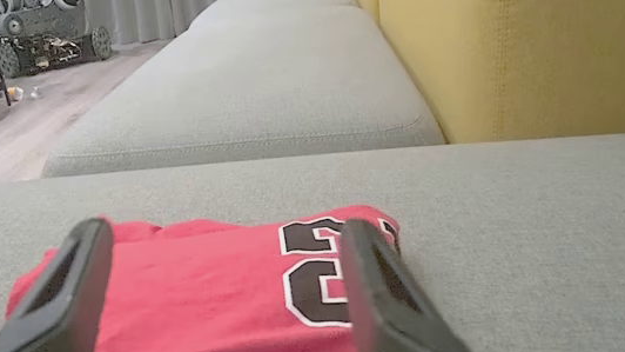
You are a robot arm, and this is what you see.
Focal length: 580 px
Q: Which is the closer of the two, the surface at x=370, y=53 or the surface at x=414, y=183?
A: The surface at x=414, y=183.
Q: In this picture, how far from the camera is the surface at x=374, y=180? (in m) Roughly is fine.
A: 0.48 m.
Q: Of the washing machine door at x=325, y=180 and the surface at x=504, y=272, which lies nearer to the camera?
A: I don't see any washing machine door in this image.
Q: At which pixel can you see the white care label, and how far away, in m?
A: I'd need a view that shows the white care label, and this one doesn't.
